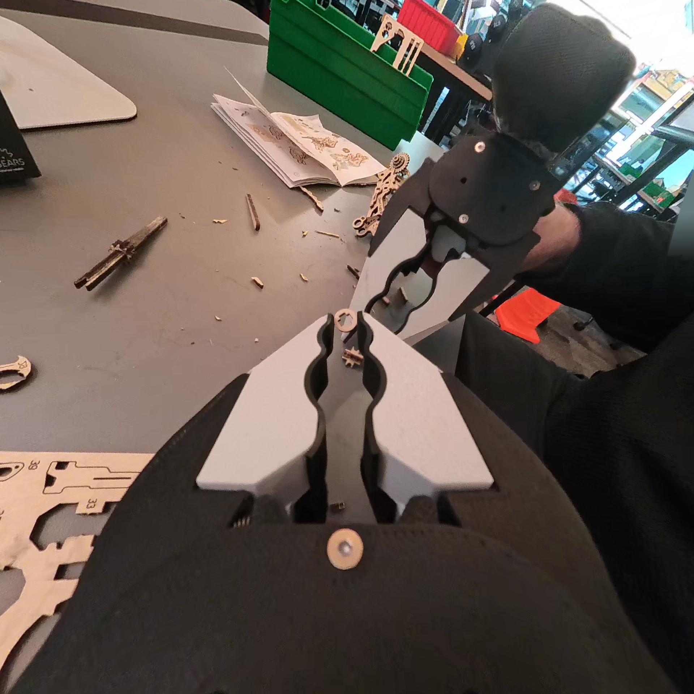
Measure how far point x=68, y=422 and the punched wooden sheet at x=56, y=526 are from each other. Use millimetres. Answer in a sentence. The vector from point x=68, y=422 to the punched wooden sheet at x=56, y=526 has a length of 44 millimetres.
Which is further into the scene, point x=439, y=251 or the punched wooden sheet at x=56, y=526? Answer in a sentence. As for point x=439, y=251 and the punched wooden sheet at x=56, y=526, the farther away is point x=439, y=251.
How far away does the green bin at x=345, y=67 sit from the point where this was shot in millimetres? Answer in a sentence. The green bin at x=345, y=67 lies at roughly 480 millimetres from the camera.
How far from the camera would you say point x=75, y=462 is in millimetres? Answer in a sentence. Point x=75, y=462 is at a depth of 126 millimetres.
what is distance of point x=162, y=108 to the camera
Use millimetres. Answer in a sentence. From the lens, point x=162, y=108 is about 314 millimetres away.
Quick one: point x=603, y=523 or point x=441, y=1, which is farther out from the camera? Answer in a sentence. Out of point x=441, y=1 and point x=603, y=523, the one further from the camera is point x=441, y=1.
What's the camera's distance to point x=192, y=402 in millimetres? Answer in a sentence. From the lens, point x=192, y=402 is about 162 millimetres away.
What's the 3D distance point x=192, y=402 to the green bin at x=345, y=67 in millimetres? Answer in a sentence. The green bin at x=345, y=67 lies at a distance from point x=192, y=402 of about 591 millimetres.
